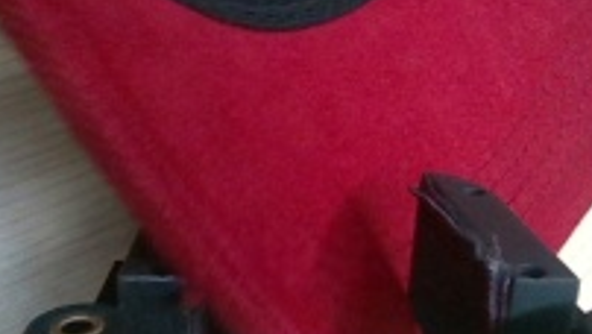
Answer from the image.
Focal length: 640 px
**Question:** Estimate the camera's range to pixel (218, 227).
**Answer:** 100 mm from the camera.

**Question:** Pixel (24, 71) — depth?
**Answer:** About 126 mm from the camera.

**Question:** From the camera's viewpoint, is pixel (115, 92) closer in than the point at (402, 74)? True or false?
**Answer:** true

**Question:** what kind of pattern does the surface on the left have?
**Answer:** it has faint streaky lines like wood grain.

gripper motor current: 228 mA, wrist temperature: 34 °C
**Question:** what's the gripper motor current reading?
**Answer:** 228 mA

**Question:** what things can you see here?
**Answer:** there's a big red fabric-looking item with a dark rounded patch, black gripper parts, and a pale wood-look surface.

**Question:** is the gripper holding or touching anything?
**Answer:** its dark fingers are right up against the red fabric-looking item, but it's not clear if they have a grip on it.

